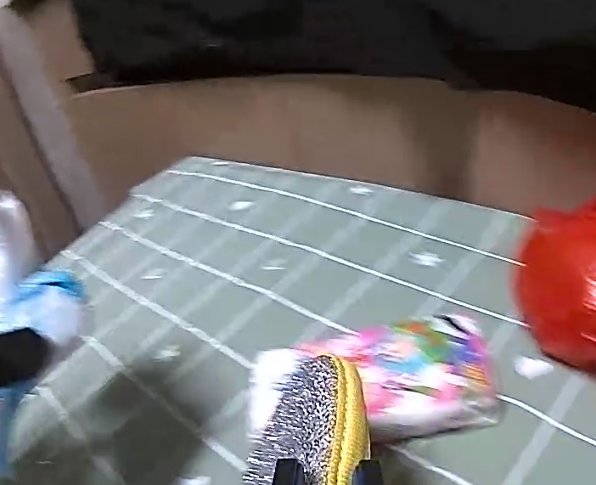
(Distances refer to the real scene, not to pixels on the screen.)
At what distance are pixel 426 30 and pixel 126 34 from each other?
0.36 m

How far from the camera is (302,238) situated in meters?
0.39

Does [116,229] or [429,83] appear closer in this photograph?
[429,83]

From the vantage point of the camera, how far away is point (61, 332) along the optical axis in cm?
17.8

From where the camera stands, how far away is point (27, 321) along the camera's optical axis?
0.573 ft

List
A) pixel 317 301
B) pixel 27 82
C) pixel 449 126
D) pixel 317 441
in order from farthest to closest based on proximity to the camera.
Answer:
1. pixel 27 82
2. pixel 449 126
3. pixel 317 301
4. pixel 317 441

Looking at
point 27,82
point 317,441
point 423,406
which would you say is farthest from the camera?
point 27,82

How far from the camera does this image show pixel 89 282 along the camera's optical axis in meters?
0.42

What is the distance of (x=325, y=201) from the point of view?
1.370ft

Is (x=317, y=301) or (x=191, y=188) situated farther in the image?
(x=191, y=188)

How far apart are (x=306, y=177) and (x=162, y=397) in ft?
0.81

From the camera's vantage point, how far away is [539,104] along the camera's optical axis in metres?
0.29

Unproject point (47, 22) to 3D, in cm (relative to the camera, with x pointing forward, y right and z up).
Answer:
(65.0, -35.8, 33.3)

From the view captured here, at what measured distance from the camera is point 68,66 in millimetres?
684

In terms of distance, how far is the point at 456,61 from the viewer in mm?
300

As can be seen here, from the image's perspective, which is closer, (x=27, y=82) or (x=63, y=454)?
(x=63, y=454)

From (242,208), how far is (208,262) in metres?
0.07

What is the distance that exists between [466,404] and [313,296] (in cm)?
13.9

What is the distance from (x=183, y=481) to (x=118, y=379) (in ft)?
0.33

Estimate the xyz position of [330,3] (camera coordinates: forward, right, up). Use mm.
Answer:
(336, 20, 167)

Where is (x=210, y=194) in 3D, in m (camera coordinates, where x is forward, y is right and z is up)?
(0.487, -0.081, 0.046)

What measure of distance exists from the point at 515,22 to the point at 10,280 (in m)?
0.27

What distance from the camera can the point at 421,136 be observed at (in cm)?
37.3
